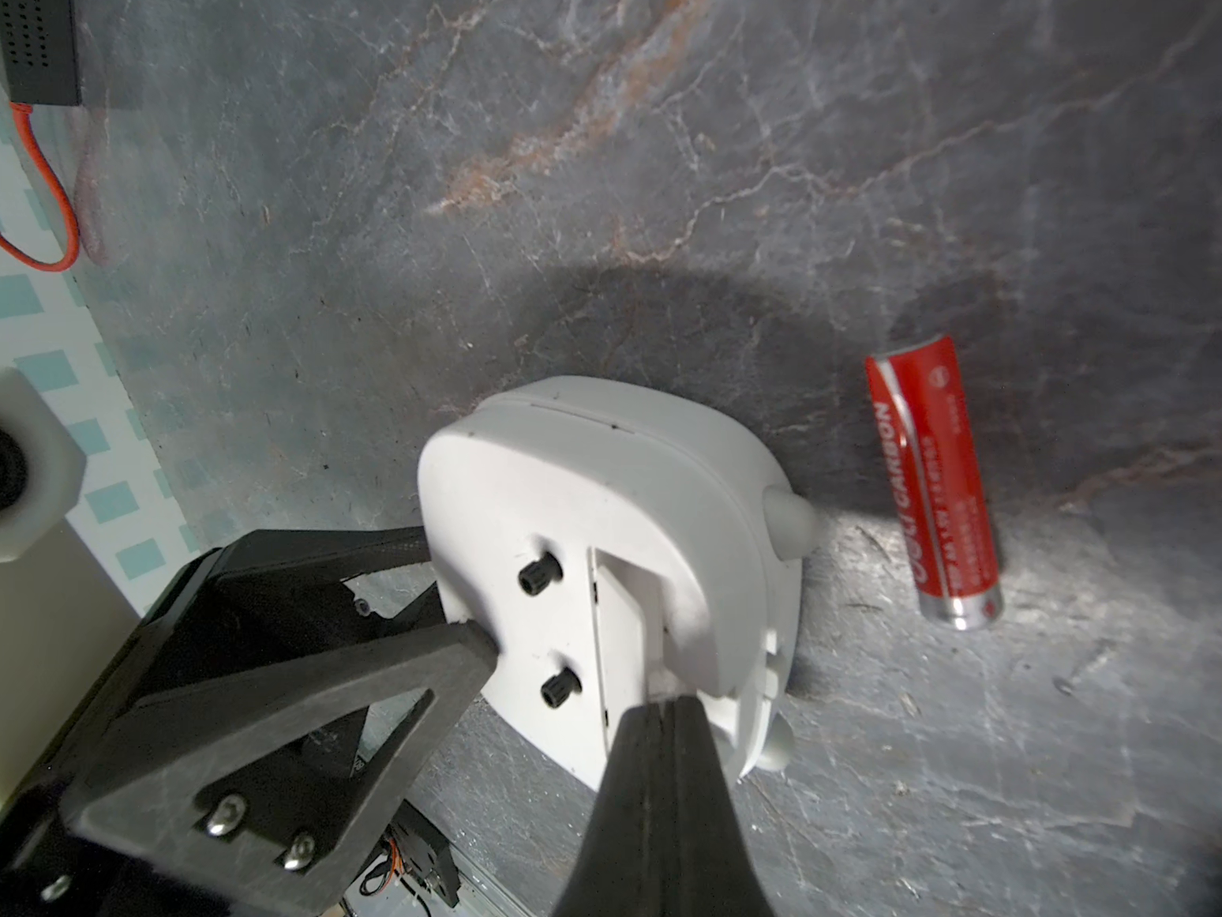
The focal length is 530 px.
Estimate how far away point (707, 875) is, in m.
0.060
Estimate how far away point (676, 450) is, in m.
0.107
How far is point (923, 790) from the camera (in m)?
0.126
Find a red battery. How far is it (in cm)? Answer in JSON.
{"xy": [916, 376], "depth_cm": 8.3}
